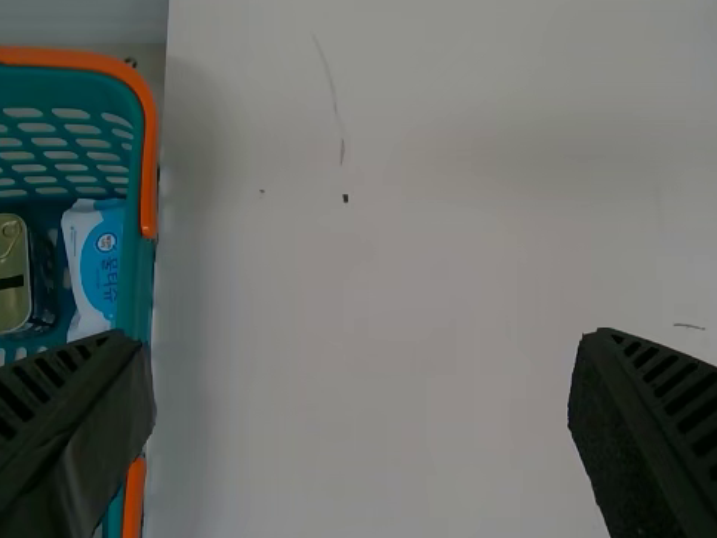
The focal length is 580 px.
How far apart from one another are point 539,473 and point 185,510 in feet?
0.741

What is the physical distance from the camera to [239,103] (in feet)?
1.422

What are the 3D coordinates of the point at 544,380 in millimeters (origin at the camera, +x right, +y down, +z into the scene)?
(126, 75, 379)

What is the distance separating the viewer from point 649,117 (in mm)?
432

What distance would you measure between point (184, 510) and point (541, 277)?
0.917ft

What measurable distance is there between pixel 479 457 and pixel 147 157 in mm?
275

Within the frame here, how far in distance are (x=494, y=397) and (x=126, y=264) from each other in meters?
0.243

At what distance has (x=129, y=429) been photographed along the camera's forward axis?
0.103 m

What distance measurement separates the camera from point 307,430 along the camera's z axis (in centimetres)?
37.2

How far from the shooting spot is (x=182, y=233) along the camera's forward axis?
0.407 metres

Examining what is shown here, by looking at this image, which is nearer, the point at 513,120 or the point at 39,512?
the point at 39,512

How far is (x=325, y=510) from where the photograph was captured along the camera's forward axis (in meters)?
0.358

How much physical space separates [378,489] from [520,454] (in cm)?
9.5

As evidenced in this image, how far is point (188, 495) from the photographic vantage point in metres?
0.362

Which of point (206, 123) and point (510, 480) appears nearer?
point (510, 480)

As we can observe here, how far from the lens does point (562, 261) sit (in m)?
0.401

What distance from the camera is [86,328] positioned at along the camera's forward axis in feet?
1.574

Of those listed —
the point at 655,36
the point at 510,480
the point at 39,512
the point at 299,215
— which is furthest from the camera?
the point at 655,36

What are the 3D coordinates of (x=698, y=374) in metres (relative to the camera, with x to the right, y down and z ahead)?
(0.055, 0.017, 0.089)

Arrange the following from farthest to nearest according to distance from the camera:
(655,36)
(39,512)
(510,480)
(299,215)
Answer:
(655,36)
(299,215)
(510,480)
(39,512)

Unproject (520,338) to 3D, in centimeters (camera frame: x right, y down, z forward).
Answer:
(11.1, 4.8, 38.7)

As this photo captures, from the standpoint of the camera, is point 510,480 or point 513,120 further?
point 513,120

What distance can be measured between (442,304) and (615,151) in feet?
0.587
